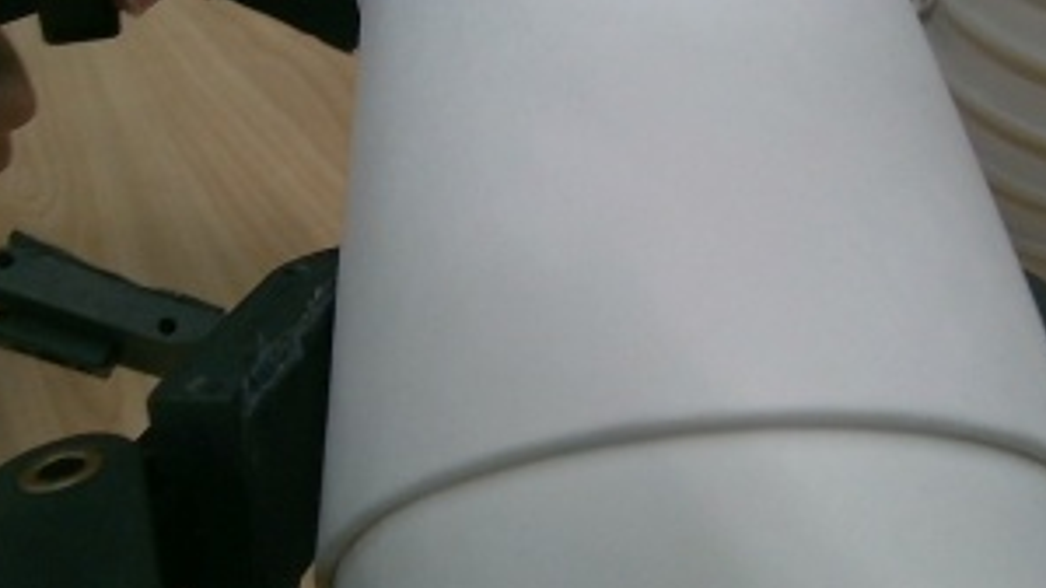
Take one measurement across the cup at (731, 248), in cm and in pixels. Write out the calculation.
Actual size ≈ 5.9 cm
Edges: (344, 248), (1012, 248)
Apparent size = 1012 − 344 = 668 px
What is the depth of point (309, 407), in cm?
7.3
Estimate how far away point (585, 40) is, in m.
0.061
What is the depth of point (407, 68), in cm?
7.2
